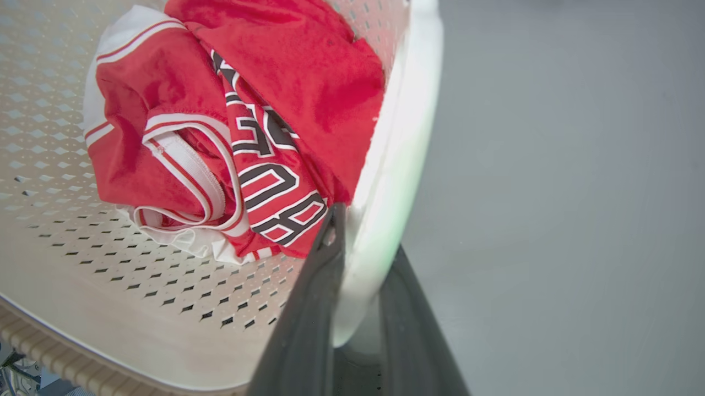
> Check whether the distance from the camera to the point at 468,247 exceeds 78 centimeters. (Y/N)
N.
> Is the camera closer to the point at 206,125 than to the point at 651,136? (Y/N)
Y.
> What's the range from the camera to the point at 600,68?
35.8 centimeters.
> depth from camera for the point at 75,150
23.1 centimeters.
